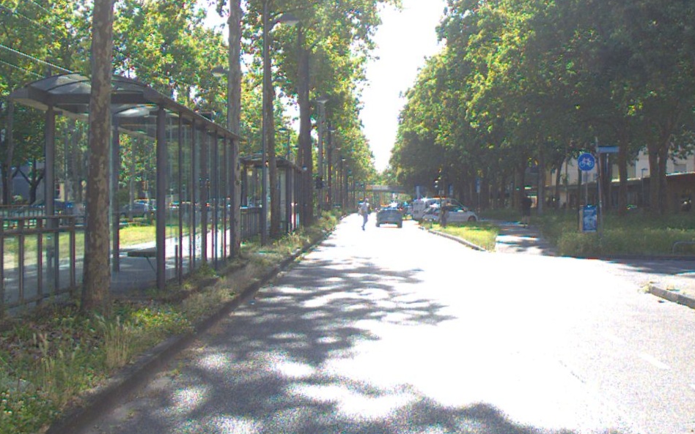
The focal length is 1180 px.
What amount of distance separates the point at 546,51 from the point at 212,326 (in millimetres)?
39182

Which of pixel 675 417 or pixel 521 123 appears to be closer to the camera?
pixel 675 417

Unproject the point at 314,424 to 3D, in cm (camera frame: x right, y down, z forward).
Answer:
(-23, 139, 836)

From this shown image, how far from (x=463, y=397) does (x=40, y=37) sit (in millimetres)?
44722

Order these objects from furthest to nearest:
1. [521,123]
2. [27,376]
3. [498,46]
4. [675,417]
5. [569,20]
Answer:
[498,46] > [521,123] > [569,20] > [675,417] > [27,376]

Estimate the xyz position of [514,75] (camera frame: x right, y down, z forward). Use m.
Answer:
(7.32, -5.93, 51.58)

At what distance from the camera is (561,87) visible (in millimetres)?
54341

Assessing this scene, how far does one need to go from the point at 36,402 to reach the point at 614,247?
29242 millimetres

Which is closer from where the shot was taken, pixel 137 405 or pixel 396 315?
pixel 137 405

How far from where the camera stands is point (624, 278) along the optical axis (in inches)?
943

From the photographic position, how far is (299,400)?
9.31m

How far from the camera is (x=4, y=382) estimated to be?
829 centimetres

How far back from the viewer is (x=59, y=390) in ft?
26.4

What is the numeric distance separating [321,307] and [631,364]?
6.55 m

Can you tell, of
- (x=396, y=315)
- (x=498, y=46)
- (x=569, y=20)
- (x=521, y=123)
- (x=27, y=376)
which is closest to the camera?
(x=27, y=376)

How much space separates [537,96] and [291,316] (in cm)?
4320

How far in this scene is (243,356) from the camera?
11.9 metres

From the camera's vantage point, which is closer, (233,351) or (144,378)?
(144,378)

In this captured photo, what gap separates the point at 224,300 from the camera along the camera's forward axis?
54.2ft

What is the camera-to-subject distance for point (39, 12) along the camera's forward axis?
2017 inches

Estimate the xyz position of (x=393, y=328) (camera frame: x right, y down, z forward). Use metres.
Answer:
(0.56, 1.30, 14.54)

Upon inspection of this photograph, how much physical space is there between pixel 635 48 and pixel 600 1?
7.18 feet

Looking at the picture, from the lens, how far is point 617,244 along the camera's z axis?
3533 centimetres
